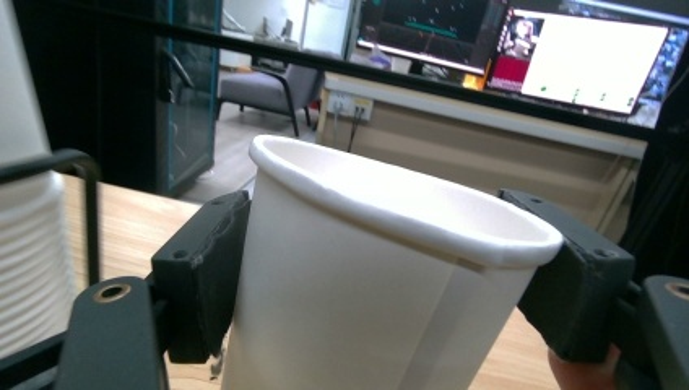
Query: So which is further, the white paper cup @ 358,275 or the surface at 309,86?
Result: the surface at 309,86
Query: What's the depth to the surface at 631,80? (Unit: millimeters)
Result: ~1511 millimeters
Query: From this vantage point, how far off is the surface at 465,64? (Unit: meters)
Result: ~1.613 meters
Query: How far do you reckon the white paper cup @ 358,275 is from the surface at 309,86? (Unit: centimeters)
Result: ~355.6 centimeters
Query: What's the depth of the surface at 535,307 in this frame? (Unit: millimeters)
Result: ~78 millimeters
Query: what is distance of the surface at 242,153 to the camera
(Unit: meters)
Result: ~2.546 meters
